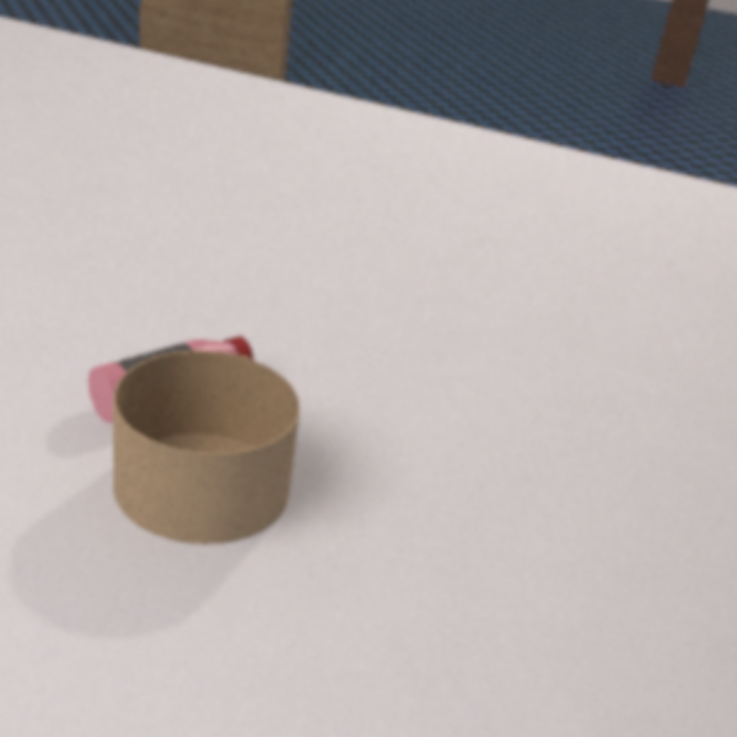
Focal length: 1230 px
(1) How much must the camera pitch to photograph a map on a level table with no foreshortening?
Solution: 59 deg.
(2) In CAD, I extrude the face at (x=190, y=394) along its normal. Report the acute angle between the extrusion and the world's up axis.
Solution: 90 deg.
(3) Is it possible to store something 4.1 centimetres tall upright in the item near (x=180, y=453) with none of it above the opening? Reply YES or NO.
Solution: YES.
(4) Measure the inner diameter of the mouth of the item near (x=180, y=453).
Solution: 12.3 centimetres.
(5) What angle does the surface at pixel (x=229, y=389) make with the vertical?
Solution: 0 deg.
